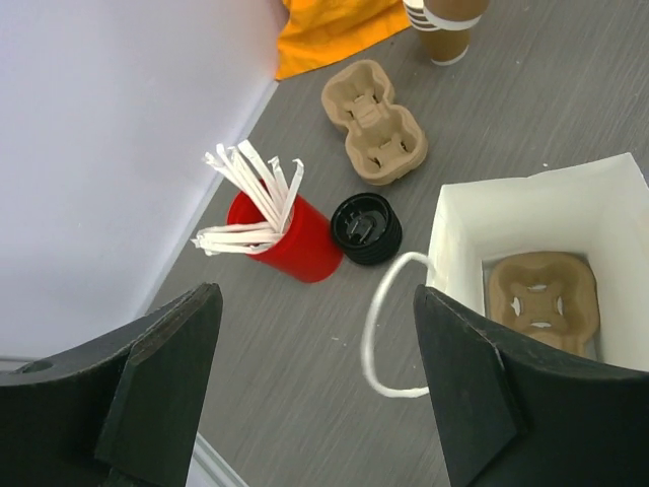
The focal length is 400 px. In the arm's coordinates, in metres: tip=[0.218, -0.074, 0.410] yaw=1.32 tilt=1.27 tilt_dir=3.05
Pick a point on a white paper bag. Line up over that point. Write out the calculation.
White paper bag: at (586, 210)
Spot straight below the gripper: (462, 361)
Offset right in the picture ≈ 0.130 m
Offset up in the picture ≈ 0.099 m
Picture right, in the arm's axes = (cos(yaw), sin(yaw)) = (cos(1.32), sin(1.32)) = (0.248, 0.969)
Picture up, in the arm's axes = (-sin(yaw), cos(yaw)) = (-0.969, 0.248)
Move = offset right · picture right + offset up · picture up = 0.130 · (0.248, 0.969) + 0.099 · (-0.969, 0.248) = (-0.064, 0.151) m
Goal = tip + move = (0.218, -0.074) + (-0.064, 0.151) = (0.154, 0.077) m
Distance to move = √((-0.064)² + 0.151²) = 0.164 m
Already lined up (within 0.02 m)? 0.164 ≥ 0.02, so no
